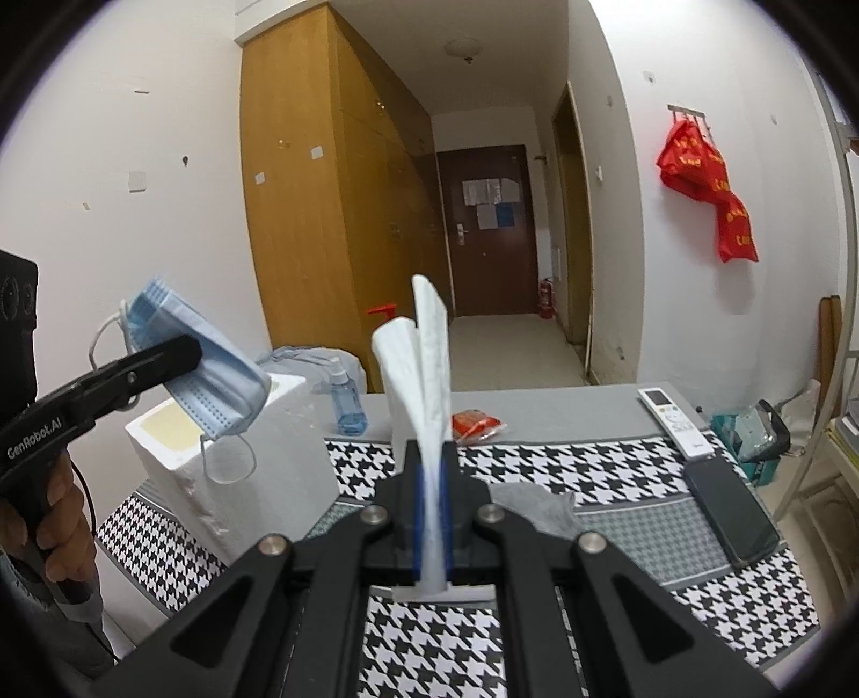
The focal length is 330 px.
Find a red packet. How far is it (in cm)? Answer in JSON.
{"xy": [475, 424], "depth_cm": 44.8}
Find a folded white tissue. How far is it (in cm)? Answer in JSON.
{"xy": [424, 365], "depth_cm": 12.9}
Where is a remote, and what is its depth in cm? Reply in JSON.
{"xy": [674, 422], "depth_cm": 37.4}
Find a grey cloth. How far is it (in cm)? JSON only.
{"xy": [537, 502], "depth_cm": 31.8}
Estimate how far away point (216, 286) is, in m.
1.291
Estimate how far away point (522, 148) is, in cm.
308.7
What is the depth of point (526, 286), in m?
3.728
